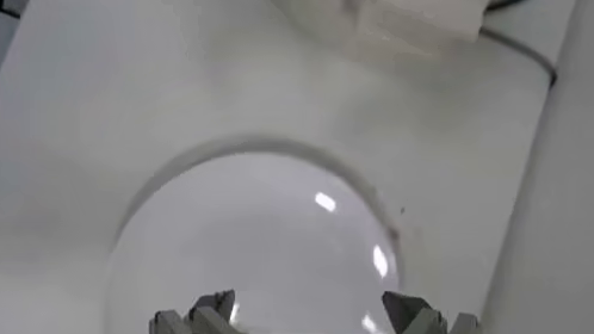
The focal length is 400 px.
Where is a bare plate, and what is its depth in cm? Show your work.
Pixel: (253, 237)
Edge pixels: (110, 290), (382, 228)
Size in pixels = √((382 - 110)² + (290 - 228)²) = 279 px
Actual size ≈ 28.9 cm
Depth = focal length · actual size / size in pixels = 400 · 28.9 / 279 = 41.4 cm
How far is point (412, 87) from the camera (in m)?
0.477
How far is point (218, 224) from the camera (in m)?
0.417
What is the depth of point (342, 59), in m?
0.456
